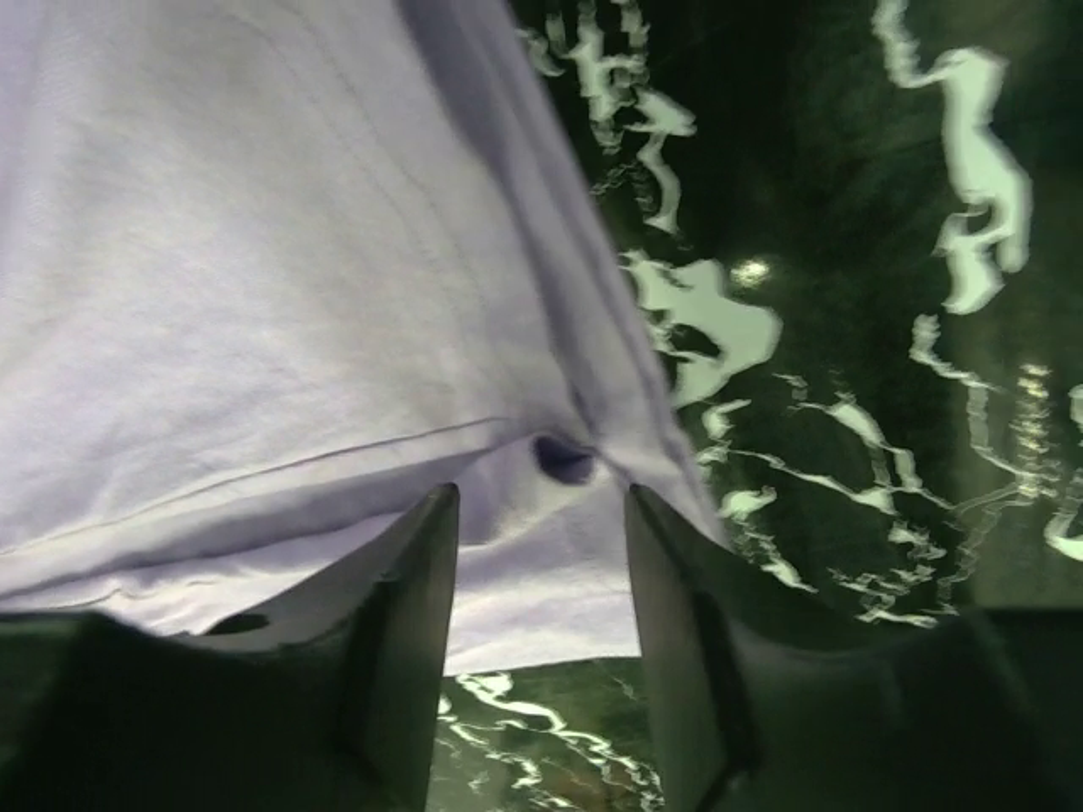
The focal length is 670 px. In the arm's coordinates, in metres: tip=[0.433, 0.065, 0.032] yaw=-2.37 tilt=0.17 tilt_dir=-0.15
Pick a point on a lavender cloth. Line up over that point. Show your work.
Lavender cloth: pixel (310, 274)
Spot straight below the gripper: (549, 438)
Offset right in the image: about -0.049 m
Offset up in the image: about 0.044 m
Image right, in the arm's axes = (cos(yaw), sin(yaw)) = (cos(-2.37), sin(-2.37)) = (-0.717, -0.697)
Image up, in the arm's axes = (-sin(yaw), cos(yaw)) = (0.697, -0.717)
Move = offset right * image right + offset up * image up = -0.049 * (-0.717, -0.697) + 0.044 * (0.697, -0.717) = (0.066, 0.003) m
New position = tip + move = (0.433, 0.065) + (0.066, 0.003) = (0.499, 0.068) m
Distance to move = sqrt(0.066^2 + 0.003^2) = 0.066 m
Lined up already (within 0.02 m)? 0.066 >= 0.02, so no
